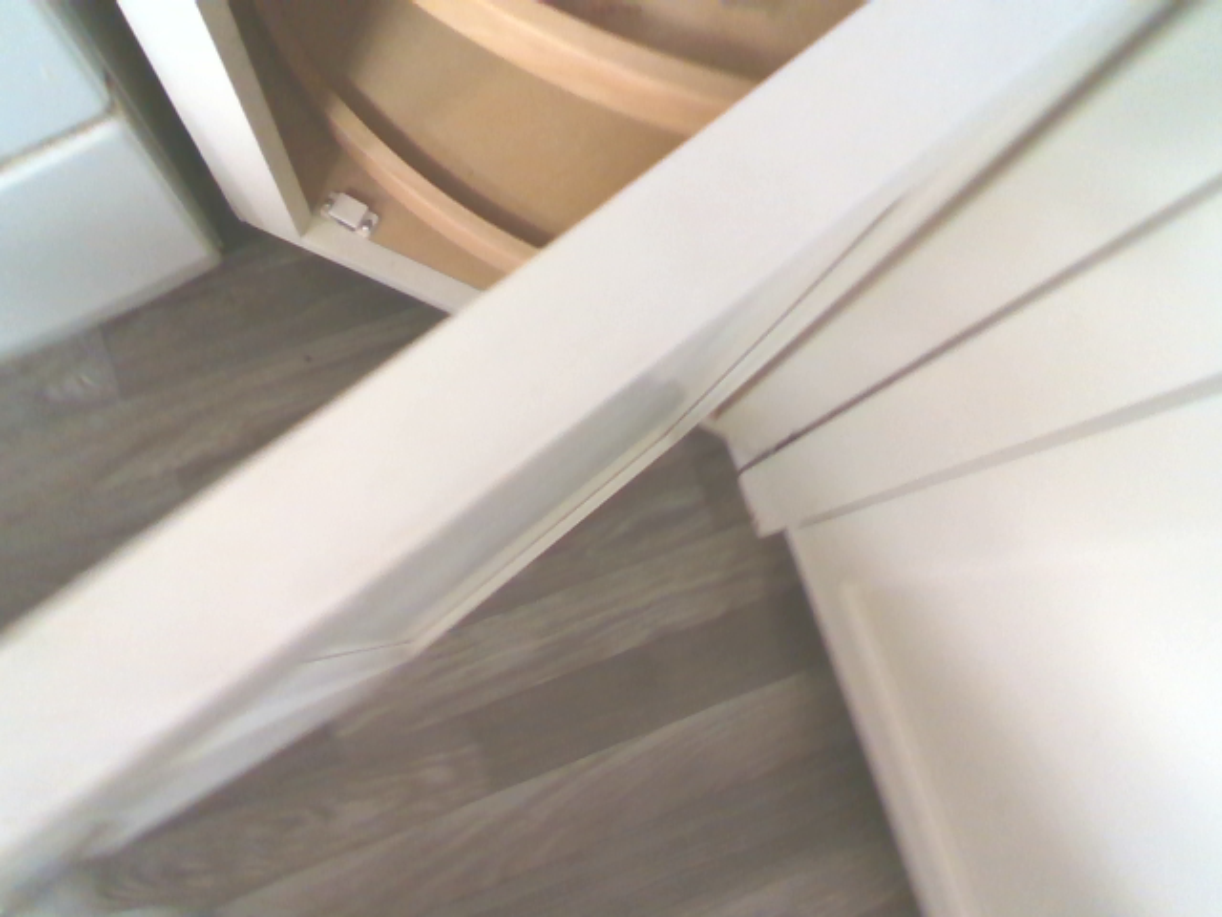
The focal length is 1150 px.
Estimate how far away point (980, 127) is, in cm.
16.3
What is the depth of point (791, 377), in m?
0.746
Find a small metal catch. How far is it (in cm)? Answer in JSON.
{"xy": [346, 213], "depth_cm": 83.2}
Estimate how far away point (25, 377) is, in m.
0.892
